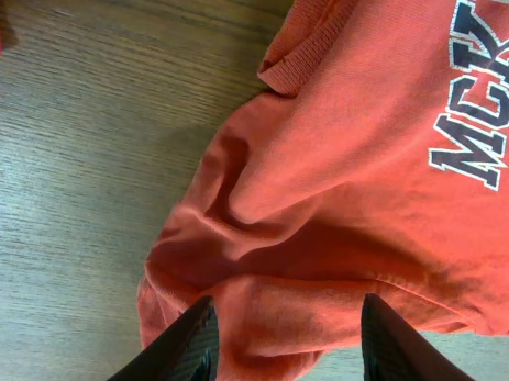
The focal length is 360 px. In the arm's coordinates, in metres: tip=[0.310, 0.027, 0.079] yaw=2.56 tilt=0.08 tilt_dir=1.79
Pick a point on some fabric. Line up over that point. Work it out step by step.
Fabric: at (365, 192)
Going straight down, the gripper lands at: (280, 184)
Offset right in the image ≈ 0.043 m
Offset up in the image ≈ -0.015 m
Image right, in the arm's axes = (cos(yaw), sin(yaw)) = (cos(2.56), sin(2.56)) = (-0.836, 0.549)
Image up, in the arm's axes = (-sin(yaw), cos(yaw)) = (-0.549, -0.836)
Move = offset right × image right + offset up × image up = 0.043 × (-0.836, 0.549) + (-0.015) × (-0.549, -0.836) = (-0.028, 0.036) m
New position = tip + move = (0.310, 0.027) + (-0.028, 0.036) = (0.282, 0.063) m
Distance to move = √((-0.028)² + 0.036²) = 0.046 m
Lined up before moving (within 0.02 m)? 0.046 ≥ 0.02, so no
